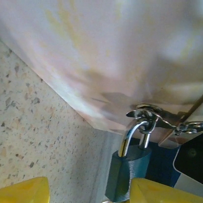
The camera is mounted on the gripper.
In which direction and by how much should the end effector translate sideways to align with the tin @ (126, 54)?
Right by 1.1cm.

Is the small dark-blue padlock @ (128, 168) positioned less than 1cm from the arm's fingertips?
No.

